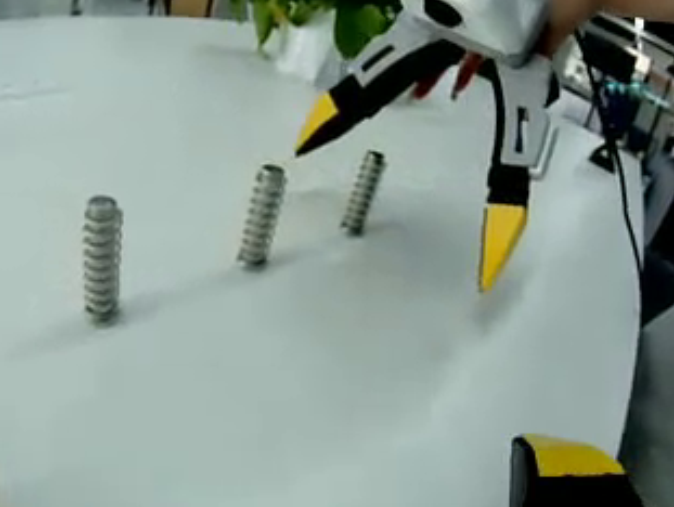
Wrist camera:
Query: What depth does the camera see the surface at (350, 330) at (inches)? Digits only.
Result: 9.1
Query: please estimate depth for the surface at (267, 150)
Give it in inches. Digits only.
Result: 15.7
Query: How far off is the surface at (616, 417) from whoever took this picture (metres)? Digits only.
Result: 0.232
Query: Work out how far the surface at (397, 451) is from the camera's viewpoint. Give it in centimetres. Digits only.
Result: 17.6
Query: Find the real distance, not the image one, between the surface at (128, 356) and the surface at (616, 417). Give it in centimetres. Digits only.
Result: 27.5
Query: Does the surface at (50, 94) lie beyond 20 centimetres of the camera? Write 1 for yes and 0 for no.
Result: 1
